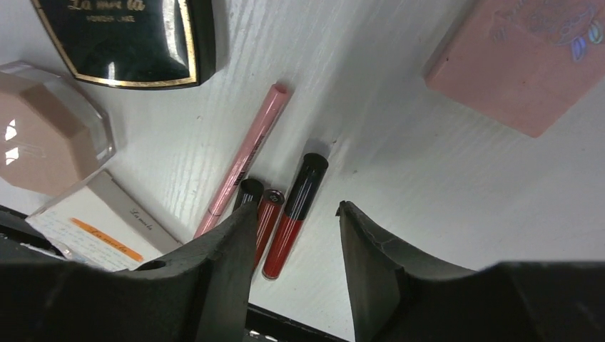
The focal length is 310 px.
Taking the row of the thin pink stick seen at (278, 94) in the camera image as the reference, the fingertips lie below it.
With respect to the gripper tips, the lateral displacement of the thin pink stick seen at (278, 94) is 0.8 cm left.
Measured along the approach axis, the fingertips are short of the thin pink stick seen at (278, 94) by 3.2 cm.
